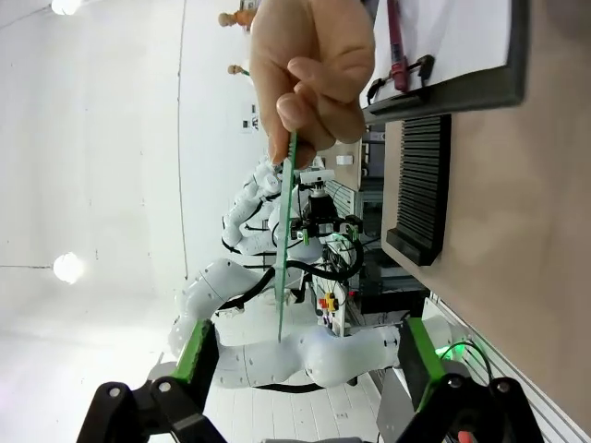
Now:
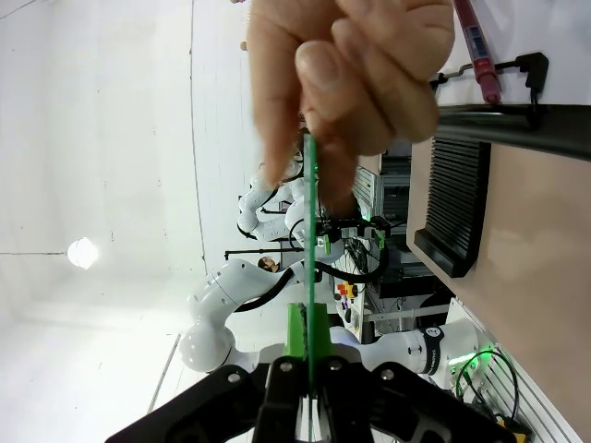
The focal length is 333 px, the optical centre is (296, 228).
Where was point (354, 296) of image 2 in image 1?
[335, 309]
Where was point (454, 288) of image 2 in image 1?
[423, 278]
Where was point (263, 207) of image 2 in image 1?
[247, 223]
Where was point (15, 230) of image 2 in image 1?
[0, 243]
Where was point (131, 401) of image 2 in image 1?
hidden
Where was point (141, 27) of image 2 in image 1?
[132, 47]
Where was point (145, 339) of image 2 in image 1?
[128, 356]
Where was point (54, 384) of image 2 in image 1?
[37, 397]
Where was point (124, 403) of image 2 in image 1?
hidden
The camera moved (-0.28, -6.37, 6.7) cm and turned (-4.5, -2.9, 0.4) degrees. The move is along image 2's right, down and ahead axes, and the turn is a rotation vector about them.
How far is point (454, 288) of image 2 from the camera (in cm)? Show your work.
Match in image 1: (423, 278)
Lens distortion: too large to triangulate
Depth ≈ 60.5 cm
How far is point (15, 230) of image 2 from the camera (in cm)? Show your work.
Match in image 1: (0, 243)
Lens distortion: too large to triangulate
Depth ≈ 455.5 cm
